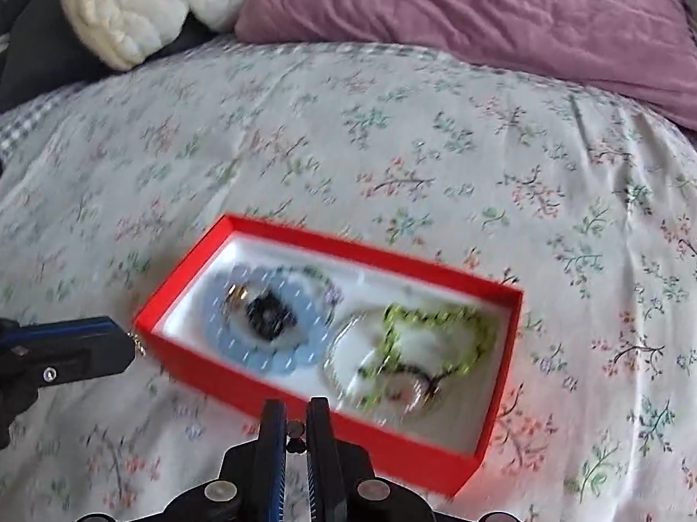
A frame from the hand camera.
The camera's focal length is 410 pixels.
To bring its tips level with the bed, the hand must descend 7.6 centimeters.
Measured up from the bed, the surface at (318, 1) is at 8.1 centimeters.
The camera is 20.0 centimeters above the bed.
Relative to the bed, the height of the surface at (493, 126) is 2.2 centimeters.
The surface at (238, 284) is 3.3 centimeters above the bed.
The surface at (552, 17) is 8.7 centimeters above the bed.
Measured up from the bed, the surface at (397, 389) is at 2.8 centimeters.
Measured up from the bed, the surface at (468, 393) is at 3.3 centimeters.
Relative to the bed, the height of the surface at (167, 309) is 3.6 centimeters.
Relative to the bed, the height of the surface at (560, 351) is 0.0 centimeters.
